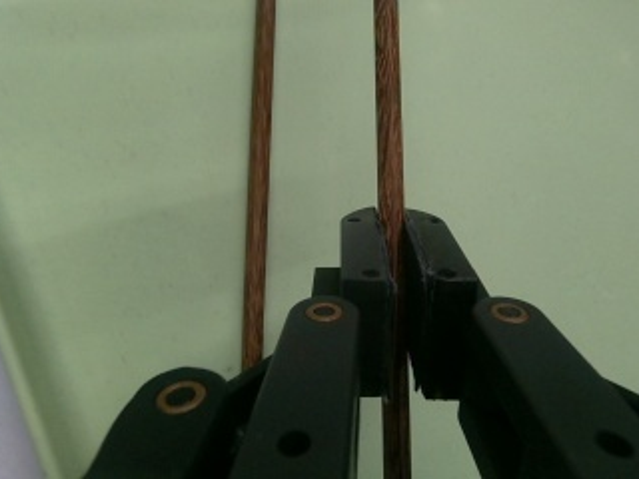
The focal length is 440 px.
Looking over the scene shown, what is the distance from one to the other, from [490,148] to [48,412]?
17.8 cm

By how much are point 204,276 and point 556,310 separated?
13.8 centimetres

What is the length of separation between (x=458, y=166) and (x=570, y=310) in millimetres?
76

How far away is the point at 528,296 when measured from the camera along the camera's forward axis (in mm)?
168

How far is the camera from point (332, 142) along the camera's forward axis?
0.159 metres

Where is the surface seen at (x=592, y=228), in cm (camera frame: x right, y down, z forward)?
(12.5, -0.5, 19.1)

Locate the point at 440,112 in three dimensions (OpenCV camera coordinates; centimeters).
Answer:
(5.1, -5.4, 18.0)

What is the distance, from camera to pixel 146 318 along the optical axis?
0.123 meters

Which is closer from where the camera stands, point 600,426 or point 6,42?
point 600,426

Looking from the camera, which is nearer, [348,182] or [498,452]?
[498,452]

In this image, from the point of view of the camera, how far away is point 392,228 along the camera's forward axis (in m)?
0.099

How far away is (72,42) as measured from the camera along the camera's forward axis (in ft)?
0.455

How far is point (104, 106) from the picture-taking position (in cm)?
13.7

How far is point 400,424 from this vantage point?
87 mm

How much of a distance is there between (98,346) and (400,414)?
0.081 metres

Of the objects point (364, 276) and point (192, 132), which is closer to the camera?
point (364, 276)

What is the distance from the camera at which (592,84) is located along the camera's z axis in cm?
22.1
